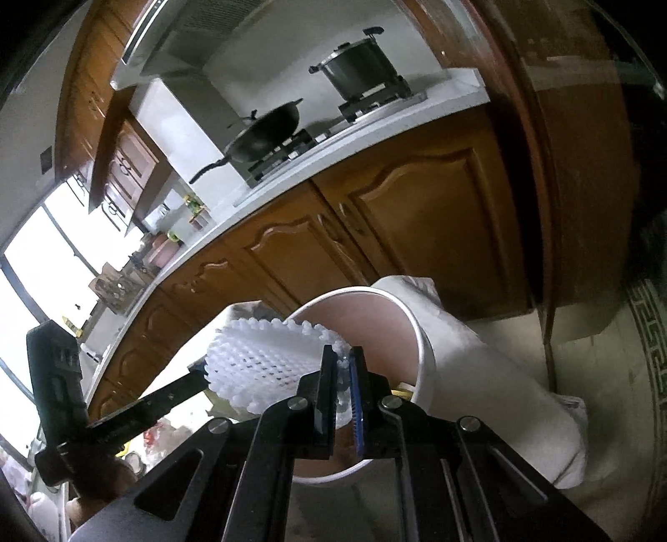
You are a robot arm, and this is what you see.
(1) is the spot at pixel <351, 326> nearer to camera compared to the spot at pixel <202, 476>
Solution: No
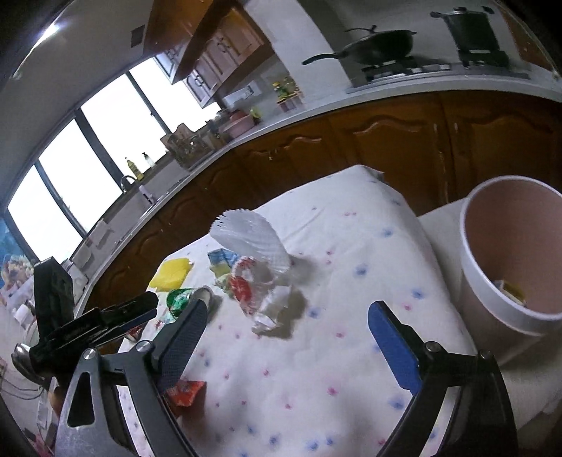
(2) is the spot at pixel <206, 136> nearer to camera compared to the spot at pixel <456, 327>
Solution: No
